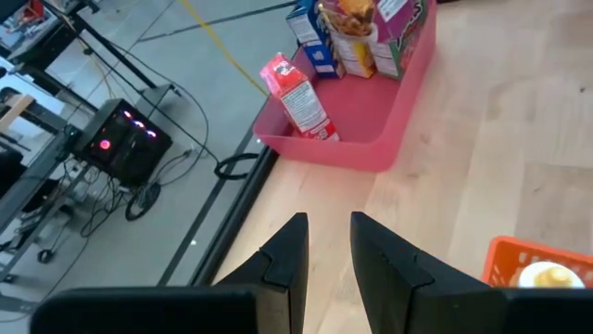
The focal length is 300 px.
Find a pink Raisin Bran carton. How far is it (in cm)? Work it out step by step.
Position in the image: (287, 80)
Endpoints: (285, 112), (314, 92)
Size in pixels = sqrt((314 - 285)^2 + (112 - 92)^2) = 35 px
Physical size ≈ 3.9 cm
Distance = focal length * physical size / size in pixels = 300 * 3.9 / 35 = 33.4 cm
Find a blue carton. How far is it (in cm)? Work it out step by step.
Position in the image: (306, 21)
Endpoints: (302, 47), (329, 35)
Size in pixels = sqrt((329 - 302)^2 + (47 - 35)^2) = 30 px
Physical size ≈ 4.4 cm
Distance = focal length * physical size / size in pixels = 300 * 4.4 / 30 = 44.0 cm
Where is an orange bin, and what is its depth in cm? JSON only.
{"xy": [513, 253], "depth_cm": 21.0}
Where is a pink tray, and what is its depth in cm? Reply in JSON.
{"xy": [367, 103], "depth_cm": 42.6}
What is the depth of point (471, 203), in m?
0.29
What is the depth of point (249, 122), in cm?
204.6
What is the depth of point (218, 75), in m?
2.67
